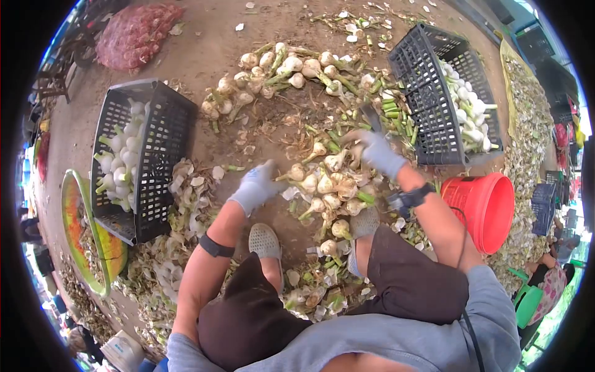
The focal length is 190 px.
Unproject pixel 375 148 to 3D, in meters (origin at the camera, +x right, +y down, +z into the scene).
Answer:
(0.148, -0.075, 0.389)

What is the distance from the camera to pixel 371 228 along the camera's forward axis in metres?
0.56

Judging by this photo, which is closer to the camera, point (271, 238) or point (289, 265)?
point (271, 238)

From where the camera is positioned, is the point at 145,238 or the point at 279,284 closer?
the point at 145,238

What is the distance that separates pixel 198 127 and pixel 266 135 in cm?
24.0

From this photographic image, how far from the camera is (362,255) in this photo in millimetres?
528

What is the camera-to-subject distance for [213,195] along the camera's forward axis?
55.1 cm

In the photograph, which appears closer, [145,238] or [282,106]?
[145,238]

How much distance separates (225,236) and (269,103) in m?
0.42

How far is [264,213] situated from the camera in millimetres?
572

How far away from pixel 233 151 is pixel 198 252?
0.35 m

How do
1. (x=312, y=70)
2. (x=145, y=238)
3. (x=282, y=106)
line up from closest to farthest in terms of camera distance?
1. (x=145, y=238)
2. (x=312, y=70)
3. (x=282, y=106)

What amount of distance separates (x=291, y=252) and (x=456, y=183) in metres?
0.64

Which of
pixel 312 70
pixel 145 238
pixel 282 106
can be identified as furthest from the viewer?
pixel 282 106

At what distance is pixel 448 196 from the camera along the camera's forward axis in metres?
0.55

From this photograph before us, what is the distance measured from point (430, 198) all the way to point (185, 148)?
0.71m

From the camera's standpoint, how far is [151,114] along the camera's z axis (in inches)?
13.10

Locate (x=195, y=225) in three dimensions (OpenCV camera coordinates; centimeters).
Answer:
(-34.6, 13.2, 51.2)

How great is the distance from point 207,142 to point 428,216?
2.110 ft

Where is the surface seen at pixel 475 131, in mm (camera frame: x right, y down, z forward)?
(549, -168, 420)

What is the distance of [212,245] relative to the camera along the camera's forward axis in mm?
287

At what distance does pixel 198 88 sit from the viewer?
0.54m

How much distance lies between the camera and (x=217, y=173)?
1.783ft
